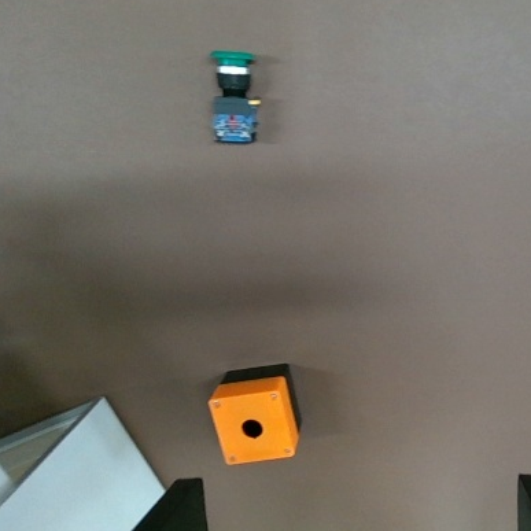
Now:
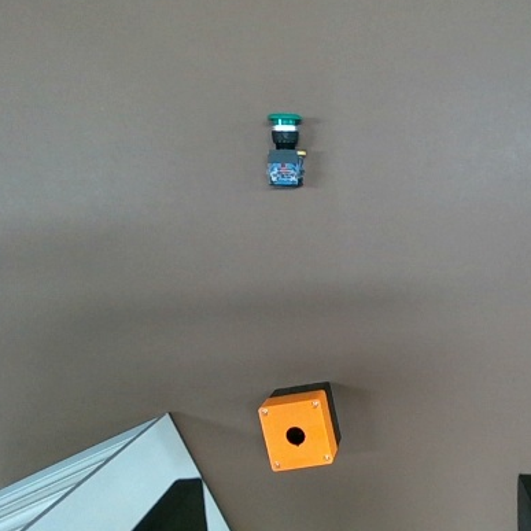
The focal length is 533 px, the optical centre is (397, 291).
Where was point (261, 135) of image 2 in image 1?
[206, 78]
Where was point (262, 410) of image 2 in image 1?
[214, 402]
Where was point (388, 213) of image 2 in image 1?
[359, 178]
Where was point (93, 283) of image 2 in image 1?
[1, 249]
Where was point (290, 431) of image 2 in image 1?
[245, 424]
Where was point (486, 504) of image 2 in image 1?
[454, 486]
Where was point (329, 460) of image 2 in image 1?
[290, 452]
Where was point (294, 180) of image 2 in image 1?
[245, 136]
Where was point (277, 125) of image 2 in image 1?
[224, 66]
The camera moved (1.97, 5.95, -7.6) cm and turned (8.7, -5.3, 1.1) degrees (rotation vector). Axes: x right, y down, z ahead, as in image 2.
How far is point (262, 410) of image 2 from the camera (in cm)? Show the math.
Same point in image 1: (214, 402)
Lens distortion: small
Without the rotation = (214, 402) rotated by (-8.7, 5.3, -1.1) degrees = (264, 489)
Parallax in y = 489 − 410 = 79 px
Pixels from centre = 489 − 291 = 198 px
Depth = (focal length × move down − pixels from centre × move ahead) / parallax = (533 × 5.95 − 198 × (-7.6)) / 79 = (3171.35 − (-1504.8)) / 79 = 4676.15 / 79 = 59.2 cm
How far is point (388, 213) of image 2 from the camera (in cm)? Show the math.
Same point in image 1: (359, 178)
Lens distortion: small
Without the rotation = (359, 178) rotated by (-8.7, 5.3, -1.1) degrees = (407, 261)
Parallax in y = 261 − 213 = 48 px
Pixels from centre = 261 − 291 = -30 px
Depth = (focal length × move down − pixels from centre × move ahead) / parallax = (533 × 5.95 − (-30) × (-7.6)) / 48 = (3171.35 − 228) / 48 = 2943.35 / 48 = 61.3 cm
